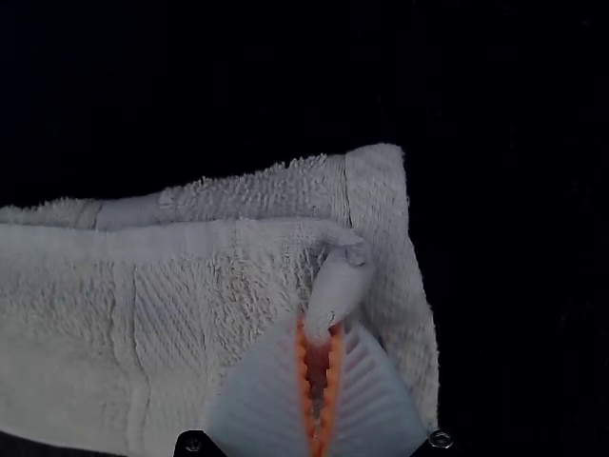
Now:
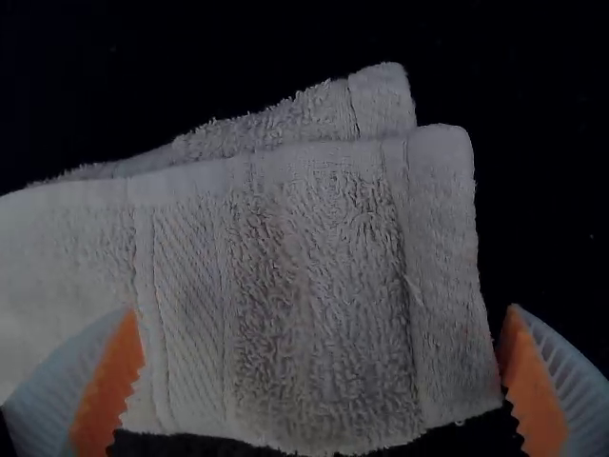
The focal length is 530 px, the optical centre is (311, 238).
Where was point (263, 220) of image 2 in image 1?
[247, 285]
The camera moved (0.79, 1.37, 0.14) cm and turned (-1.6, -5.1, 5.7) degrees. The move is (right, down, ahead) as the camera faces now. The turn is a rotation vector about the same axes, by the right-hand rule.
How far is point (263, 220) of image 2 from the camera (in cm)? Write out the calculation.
Match in image 1: (247, 285)
Lens distortion: small
Without the rotation = (247, 285) rotated by (1.6, 5.1, -5.7) degrees = (299, 274)
Parallax in y = 274 - 220 = 54 px
Pixels from centre = 274 - 238 = 36 px
Depth = (focal length * move down - pixels from centre * move ahead) / parallax = (530 * 1.37 - 36 * 0.14) / 54 = (726.1 - 5.04) / 54 = 721.06 / 54 = 13.4 cm
